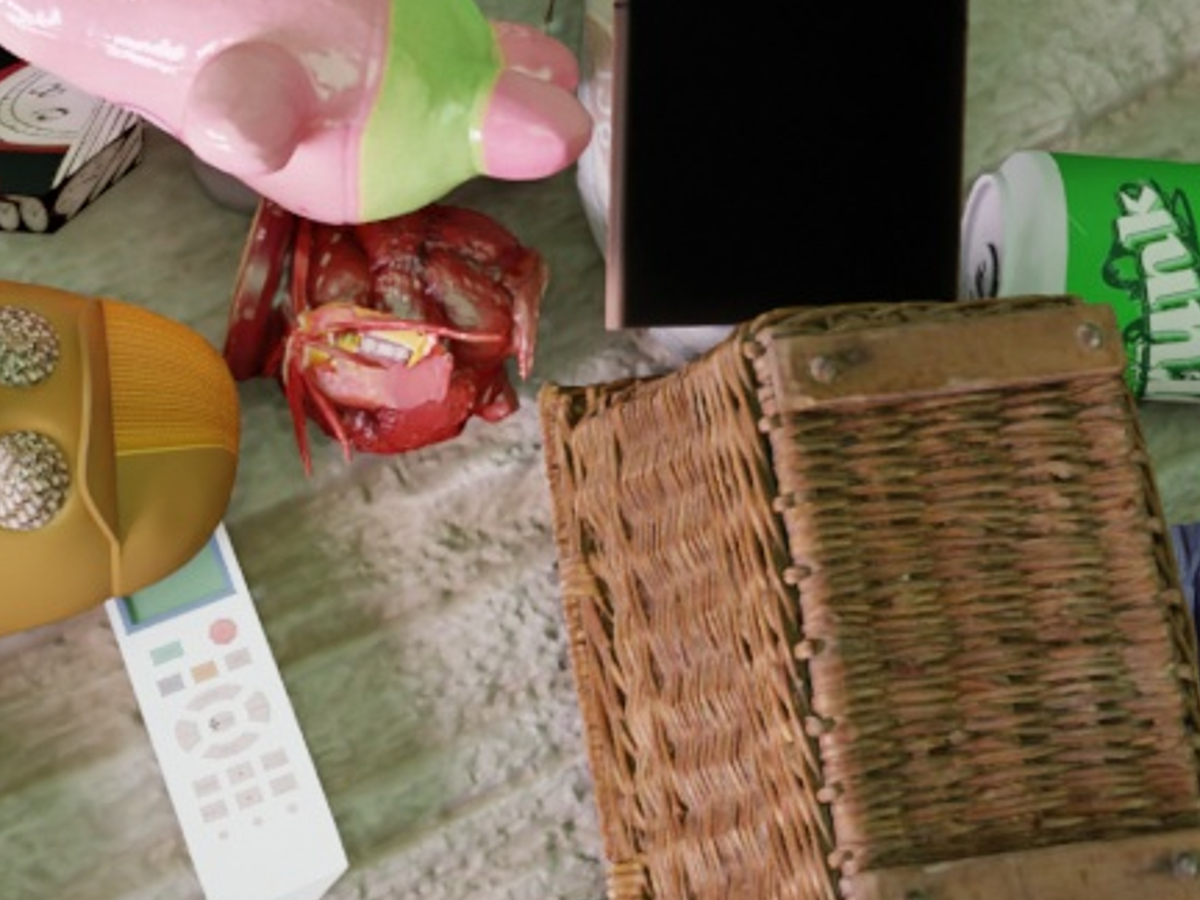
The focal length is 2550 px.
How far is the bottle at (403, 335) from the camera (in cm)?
90.7
